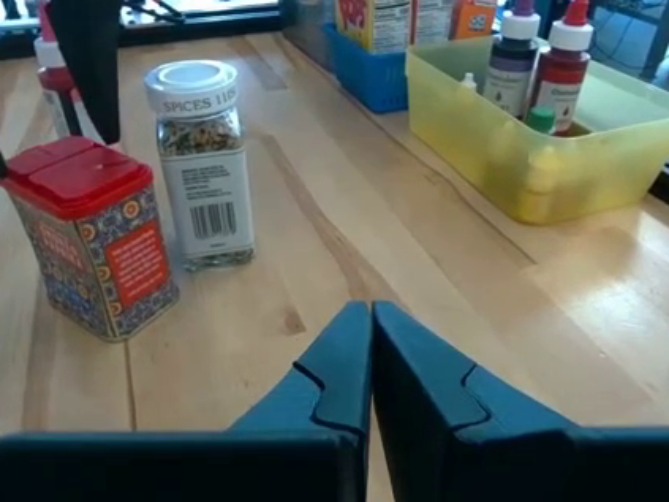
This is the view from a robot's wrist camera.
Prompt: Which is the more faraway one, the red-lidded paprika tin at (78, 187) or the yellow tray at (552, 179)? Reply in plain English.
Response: The yellow tray is the farther one.

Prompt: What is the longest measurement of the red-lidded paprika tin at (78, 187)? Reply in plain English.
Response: Best guess, 10.0 cm.

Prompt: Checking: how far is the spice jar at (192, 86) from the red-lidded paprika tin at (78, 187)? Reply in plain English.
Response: About 6.9 cm.

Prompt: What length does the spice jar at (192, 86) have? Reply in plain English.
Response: My estimate is 11.1 cm.

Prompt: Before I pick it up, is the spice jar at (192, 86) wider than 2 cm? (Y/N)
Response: Y.

